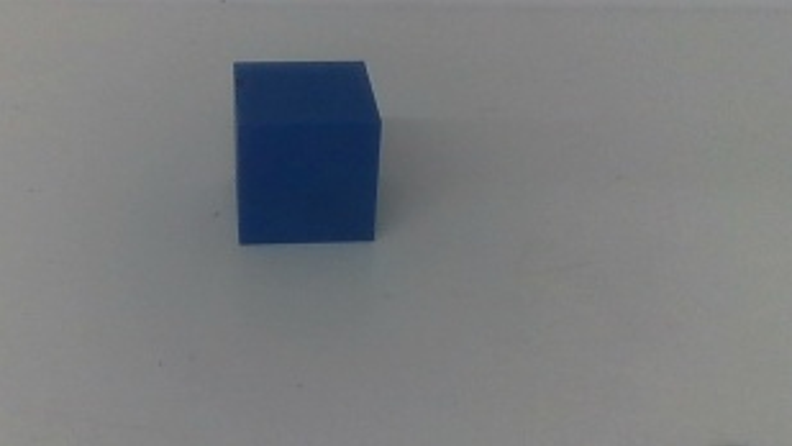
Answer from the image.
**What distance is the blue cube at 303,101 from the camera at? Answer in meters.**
approx. 0.416 m

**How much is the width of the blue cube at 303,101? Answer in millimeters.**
approx. 50 mm

